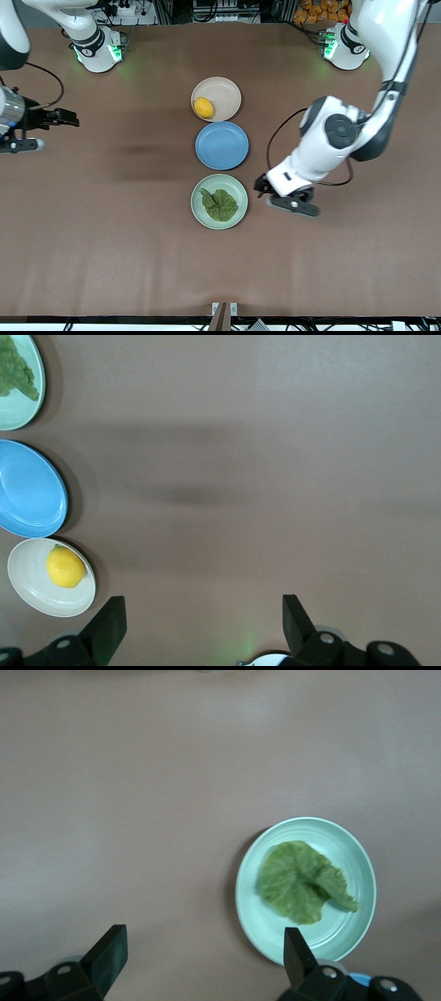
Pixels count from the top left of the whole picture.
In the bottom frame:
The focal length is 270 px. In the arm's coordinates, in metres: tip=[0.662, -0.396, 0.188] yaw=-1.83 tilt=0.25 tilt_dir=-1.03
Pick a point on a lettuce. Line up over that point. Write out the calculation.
Lettuce: pixel (300, 881)
Spot straight below the gripper: (190, 900)
Offset right in the image ≈ 0.147 m
Offset up in the image ≈ 0.020 m
Image right, in the arm's axes = (cos(yaw), sin(yaw)) = (cos(-1.83), sin(-1.83)) = (-0.256, -0.967)
Image up, in the arm's axes = (-sin(yaw), cos(yaw)) = (0.967, -0.256)
Move = offset right × image right + offset up × image up = 0.147 × (-0.256, -0.967) + 0.020 × (0.967, -0.256) = (-0.018, -0.147) m
Target = tip + move = (0.662, -0.396) + (-0.018, -0.147) = (0.644, -0.543) m
Distance to move = √((-0.018)² + (-0.147)²) = 0.148 m
Lined up already (within 0.02 m)? 0.148 ≥ 0.02, so no
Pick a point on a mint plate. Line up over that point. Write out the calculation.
Mint plate: pixel (250, 911)
Spot straight below the gripper: (190, 900)
Offset right in the image ≈ 0.079 m
Offset up in the image ≈ -0.016 m
Image right, in the arm's axes = (cos(yaw), sin(yaw)) = (cos(-1.83), sin(-1.83)) = (-0.256, -0.967)
Image up, in the arm's axes = (-sin(yaw), cos(yaw)) = (0.967, -0.256)
Move = offset right × image right + offset up × image up = 0.079 × (-0.256, -0.967) + (-0.016) × (0.967, -0.256) = (-0.036, -0.072) m
Target = tip + move = (0.662, -0.396) + (-0.036, -0.072) = (0.626, -0.468) m
Distance to move = √((-0.036)² + (-0.072)²) = 0.080 m
Lined up already (within 0.02 m)? 0.080 ≥ 0.02, so no
